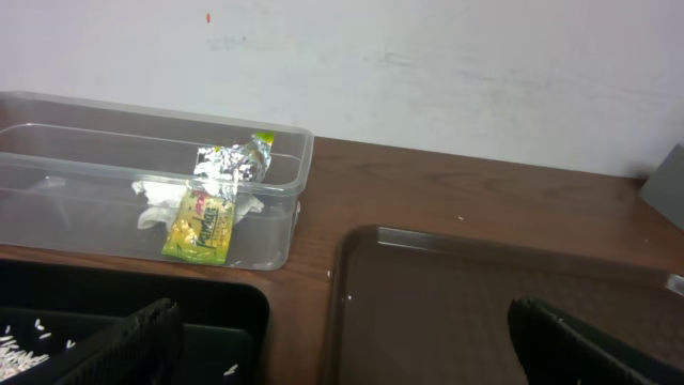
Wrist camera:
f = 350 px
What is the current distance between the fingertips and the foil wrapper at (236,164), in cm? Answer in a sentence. Distance from the claw tips to the foil wrapper at (236,164) is estimated at 29.7 centimetres.
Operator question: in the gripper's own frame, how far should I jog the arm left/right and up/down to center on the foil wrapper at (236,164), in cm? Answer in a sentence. To line the gripper up with the foil wrapper at (236,164) in its own frame, it should move 11.3 centimetres left and 6.0 centimetres down.
